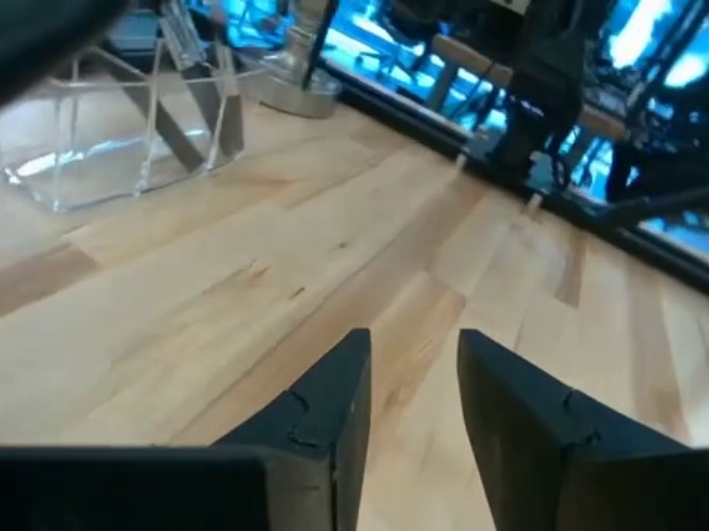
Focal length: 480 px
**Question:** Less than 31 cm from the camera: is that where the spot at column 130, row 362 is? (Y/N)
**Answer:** Y

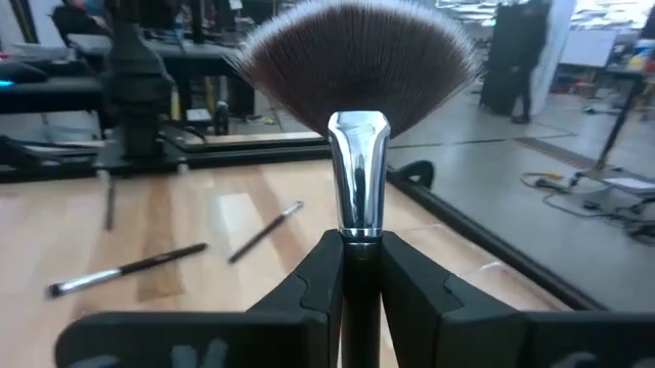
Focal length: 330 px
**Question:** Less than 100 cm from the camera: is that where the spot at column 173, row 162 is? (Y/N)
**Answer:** Y

